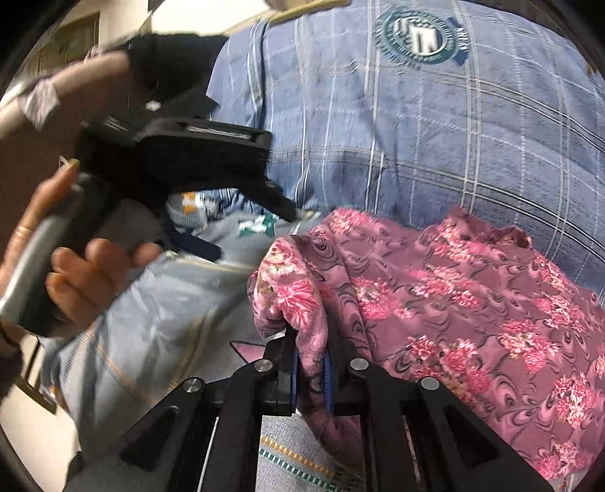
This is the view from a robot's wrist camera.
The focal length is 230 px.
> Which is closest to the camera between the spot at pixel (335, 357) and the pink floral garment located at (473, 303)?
I'd say the spot at pixel (335, 357).
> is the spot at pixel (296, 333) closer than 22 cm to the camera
Yep
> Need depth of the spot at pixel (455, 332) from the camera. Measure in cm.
It's about 14.6 cm away.
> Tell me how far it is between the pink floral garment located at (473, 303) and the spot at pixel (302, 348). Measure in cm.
It's about 16.3 cm.
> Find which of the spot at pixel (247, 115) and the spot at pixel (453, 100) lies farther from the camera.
The farther one is the spot at pixel (247, 115).
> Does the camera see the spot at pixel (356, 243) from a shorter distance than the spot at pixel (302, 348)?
Nope
